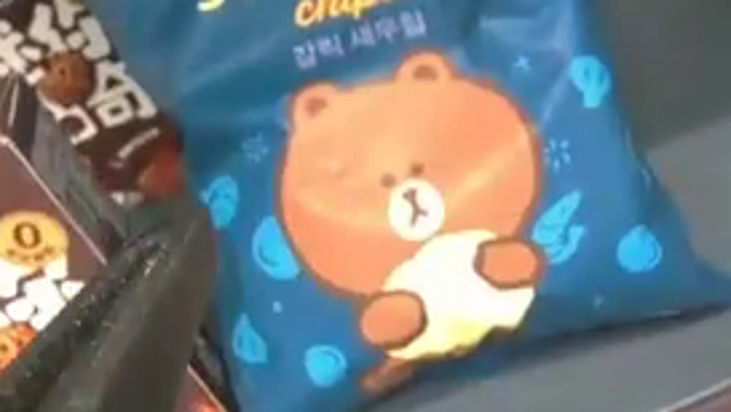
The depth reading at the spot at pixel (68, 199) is 28.1 cm.
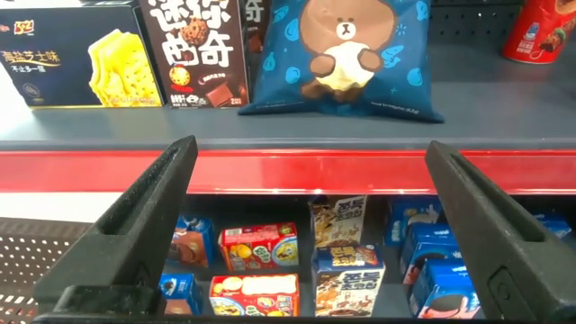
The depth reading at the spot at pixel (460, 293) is 48.6 cm.
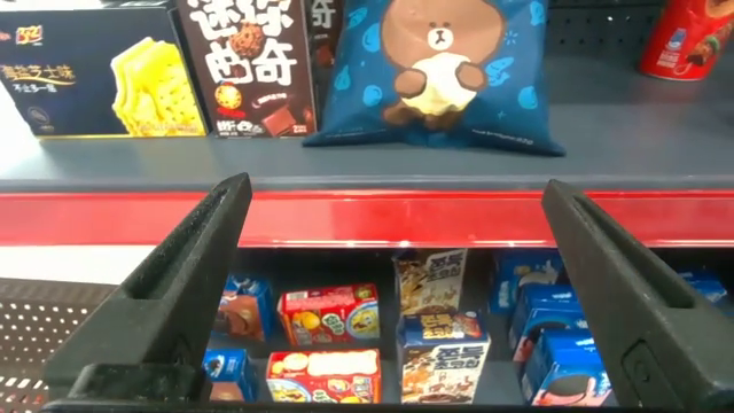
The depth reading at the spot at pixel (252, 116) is 32.2 cm.
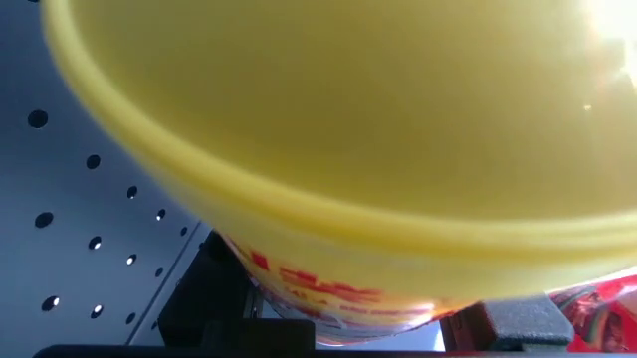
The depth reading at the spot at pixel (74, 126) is 10.3 cm.
